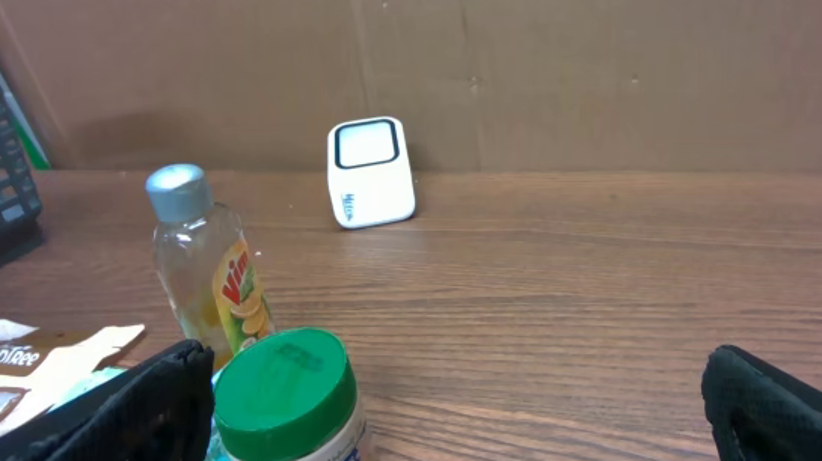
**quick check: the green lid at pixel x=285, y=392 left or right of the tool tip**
I'd say left.

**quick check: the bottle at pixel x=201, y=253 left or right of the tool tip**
I'd say left.

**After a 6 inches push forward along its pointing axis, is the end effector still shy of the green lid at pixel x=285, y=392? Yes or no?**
No

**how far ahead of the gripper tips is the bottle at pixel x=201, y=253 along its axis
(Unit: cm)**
That'd be 17.2 centimetres.

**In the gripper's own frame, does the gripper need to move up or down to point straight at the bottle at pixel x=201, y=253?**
Go down.

